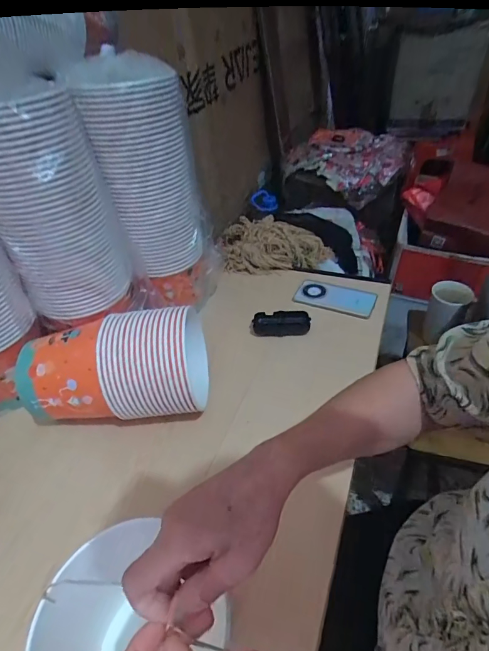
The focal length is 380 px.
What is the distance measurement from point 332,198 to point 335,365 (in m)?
0.843

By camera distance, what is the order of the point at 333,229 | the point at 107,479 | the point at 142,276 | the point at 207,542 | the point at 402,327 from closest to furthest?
1. the point at 207,542
2. the point at 107,479
3. the point at 142,276
4. the point at 333,229
5. the point at 402,327

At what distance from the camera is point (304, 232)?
3.141 ft

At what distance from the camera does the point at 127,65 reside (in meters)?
0.571

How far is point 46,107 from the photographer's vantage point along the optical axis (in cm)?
46.0

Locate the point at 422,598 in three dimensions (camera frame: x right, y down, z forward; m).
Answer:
(0.181, 0.278, 0.385)

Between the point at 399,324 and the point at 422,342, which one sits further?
the point at 399,324

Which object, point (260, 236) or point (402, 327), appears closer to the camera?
point (260, 236)

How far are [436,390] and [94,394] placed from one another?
43.4 centimetres

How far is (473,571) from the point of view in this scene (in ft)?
0.884

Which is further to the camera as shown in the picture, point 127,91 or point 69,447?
point 69,447

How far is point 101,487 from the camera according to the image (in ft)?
1.759

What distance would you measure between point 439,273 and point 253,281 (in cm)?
79.1

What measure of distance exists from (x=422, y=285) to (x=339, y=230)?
38.1 centimetres

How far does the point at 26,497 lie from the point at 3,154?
45.4 cm

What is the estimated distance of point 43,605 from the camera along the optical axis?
330 mm

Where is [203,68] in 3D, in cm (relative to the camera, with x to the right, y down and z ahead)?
(-12.9, -80.9, 119.4)

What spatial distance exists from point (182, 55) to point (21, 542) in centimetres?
118.9

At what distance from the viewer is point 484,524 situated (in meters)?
0.270

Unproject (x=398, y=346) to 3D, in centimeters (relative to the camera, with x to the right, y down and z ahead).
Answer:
(56.0, 7.6, 138.1)

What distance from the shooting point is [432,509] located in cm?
48.2

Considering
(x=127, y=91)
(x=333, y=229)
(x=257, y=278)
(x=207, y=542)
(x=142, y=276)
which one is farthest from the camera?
(x=333, y=229)

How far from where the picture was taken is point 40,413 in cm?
56.6
